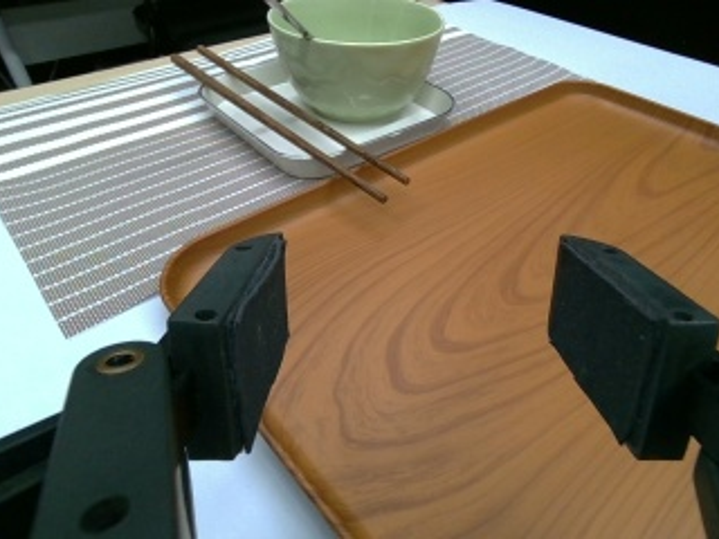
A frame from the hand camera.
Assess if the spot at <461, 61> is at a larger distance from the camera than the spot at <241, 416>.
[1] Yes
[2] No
[1] Yes
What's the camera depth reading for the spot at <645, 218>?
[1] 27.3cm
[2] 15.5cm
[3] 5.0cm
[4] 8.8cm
[1] 27.3cm
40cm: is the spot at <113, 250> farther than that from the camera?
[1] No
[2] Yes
[1] No
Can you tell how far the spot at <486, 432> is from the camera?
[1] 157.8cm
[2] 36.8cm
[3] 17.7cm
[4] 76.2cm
[3] 17.7cm
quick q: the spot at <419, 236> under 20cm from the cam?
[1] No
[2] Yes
[1] No
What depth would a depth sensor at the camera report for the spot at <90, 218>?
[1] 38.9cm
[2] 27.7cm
[2] 27.7cm
